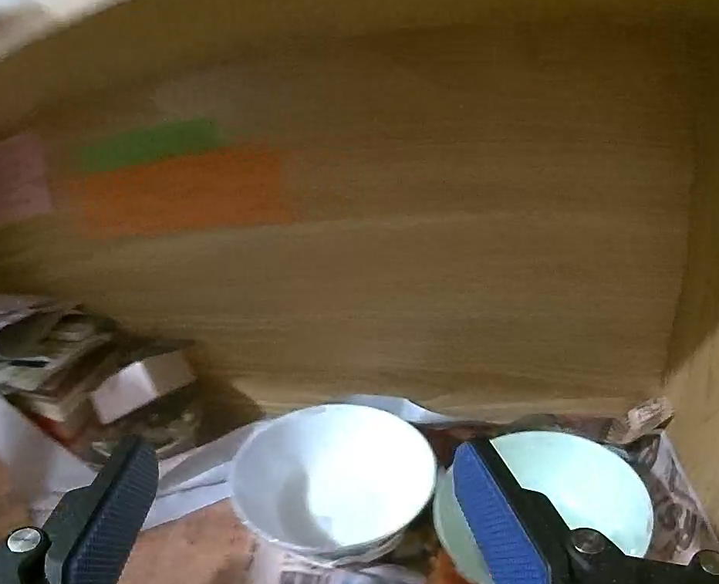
viewer distance to the white bowl at pixel 335,484 = 35.6 centimetres
Euclidean distance pixel 203,106 to pixel 427,258 = 21.2 centimetres
pixel of the pale green bowl = 571,500
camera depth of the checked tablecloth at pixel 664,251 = not in frame
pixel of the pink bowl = no pink bowl visible
